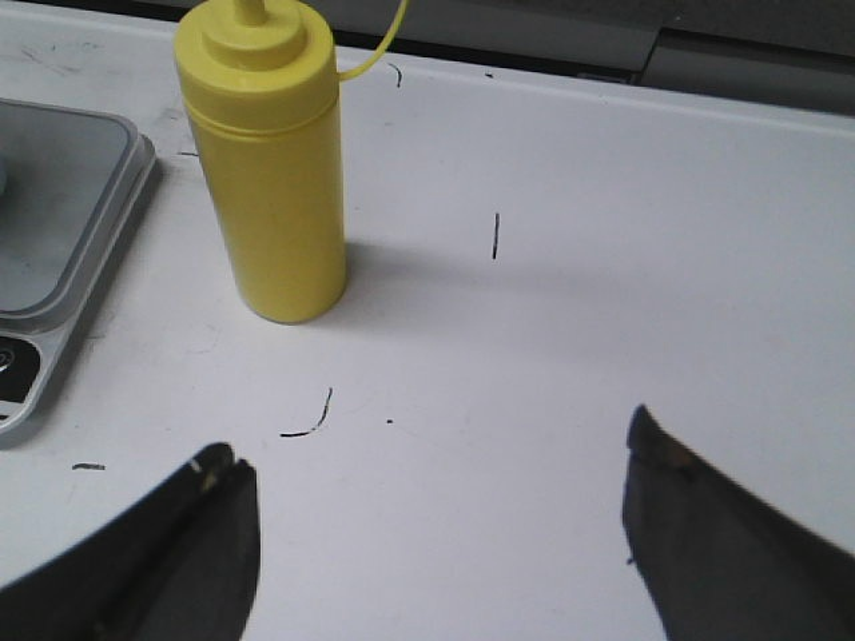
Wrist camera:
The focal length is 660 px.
Is the bottle at (259, 79) neither left of the centre nor in the exact middle of the photo?
no

Would you be wrong to say the bottle at (259, 79) is in neither the centre nor the right of the picture?
no

If you kept only the pixel columns with index above width / 2, would the part of the scale at (75, 172) still be visible?
no

